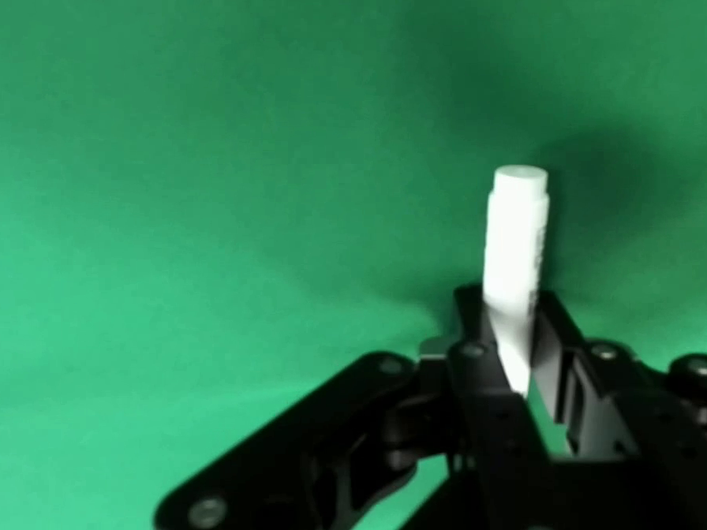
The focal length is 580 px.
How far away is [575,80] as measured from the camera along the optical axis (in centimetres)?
14.4

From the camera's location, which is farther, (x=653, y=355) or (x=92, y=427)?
(x=92, y=427)

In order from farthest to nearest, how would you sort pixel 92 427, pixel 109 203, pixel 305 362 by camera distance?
pixel 92 427
pixel 305 362
pixel 109 203

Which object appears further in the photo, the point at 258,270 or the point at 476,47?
the point at 258,270

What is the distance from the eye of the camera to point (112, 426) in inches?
8.27

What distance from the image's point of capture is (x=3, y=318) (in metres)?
0.192

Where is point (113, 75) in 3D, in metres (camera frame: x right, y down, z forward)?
(-0.061, -0.049, 0.154)

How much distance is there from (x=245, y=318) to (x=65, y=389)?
2.75 inches

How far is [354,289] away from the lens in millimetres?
177

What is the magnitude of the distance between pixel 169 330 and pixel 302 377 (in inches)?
1.76

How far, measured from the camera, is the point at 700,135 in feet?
0.481

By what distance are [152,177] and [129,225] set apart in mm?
17

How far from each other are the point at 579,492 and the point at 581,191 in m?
0.095

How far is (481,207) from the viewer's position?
0.161m

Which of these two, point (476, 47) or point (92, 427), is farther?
point (92, 427)

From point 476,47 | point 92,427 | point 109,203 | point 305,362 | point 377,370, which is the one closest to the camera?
point 377,370

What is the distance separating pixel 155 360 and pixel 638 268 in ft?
0.506

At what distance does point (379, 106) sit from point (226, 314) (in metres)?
0.080

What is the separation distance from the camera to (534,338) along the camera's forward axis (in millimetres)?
157

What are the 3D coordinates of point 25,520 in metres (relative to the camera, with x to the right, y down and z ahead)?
(-0.125, 0.098, 0.236)

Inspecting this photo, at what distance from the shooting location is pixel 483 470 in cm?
8.3

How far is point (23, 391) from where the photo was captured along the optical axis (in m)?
0.205

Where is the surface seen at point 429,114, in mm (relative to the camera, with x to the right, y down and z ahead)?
(20, -40, 151)
